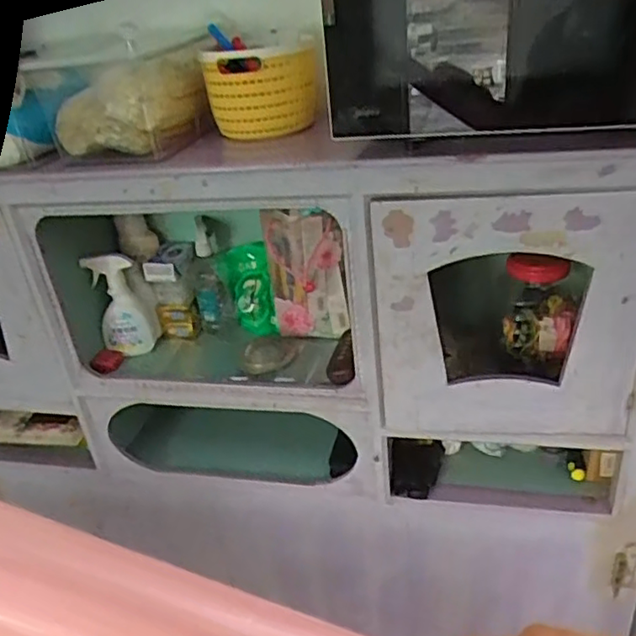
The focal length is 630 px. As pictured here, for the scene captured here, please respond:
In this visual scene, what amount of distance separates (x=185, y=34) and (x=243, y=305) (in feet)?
1.52

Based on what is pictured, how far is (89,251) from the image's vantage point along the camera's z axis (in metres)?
1.07

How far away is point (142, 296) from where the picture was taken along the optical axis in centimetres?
113.4

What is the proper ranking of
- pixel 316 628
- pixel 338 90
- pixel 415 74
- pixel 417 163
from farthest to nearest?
pixel 415 74 > pixel 417 163 > pixel 338 90 > pixel 316 628

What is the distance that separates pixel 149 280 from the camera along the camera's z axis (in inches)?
44.18

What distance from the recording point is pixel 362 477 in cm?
107.2

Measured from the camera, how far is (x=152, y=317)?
3.779 feet

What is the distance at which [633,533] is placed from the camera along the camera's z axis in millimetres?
1001

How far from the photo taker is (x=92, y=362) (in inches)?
43.34

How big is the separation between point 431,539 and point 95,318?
0.71 meters

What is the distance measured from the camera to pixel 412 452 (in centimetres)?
113.5

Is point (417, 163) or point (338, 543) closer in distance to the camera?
point (417, 163)

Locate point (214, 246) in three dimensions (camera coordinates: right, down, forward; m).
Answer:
(-0.195, -0.135, 1.177)

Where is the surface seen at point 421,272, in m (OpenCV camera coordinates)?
(0.139, -0.062, 0.845)

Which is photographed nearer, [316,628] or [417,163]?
[316,628]

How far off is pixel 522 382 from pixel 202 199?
51.8 centimetres

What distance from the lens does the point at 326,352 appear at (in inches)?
44.46

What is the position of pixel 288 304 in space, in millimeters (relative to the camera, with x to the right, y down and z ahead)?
(-50, -24, 1088)

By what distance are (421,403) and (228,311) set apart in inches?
16.49

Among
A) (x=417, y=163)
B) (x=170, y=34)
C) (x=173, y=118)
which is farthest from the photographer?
(x=170, y=34)

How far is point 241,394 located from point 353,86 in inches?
21.47

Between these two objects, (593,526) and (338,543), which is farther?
(338,543)

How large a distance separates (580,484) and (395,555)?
1.138 ft
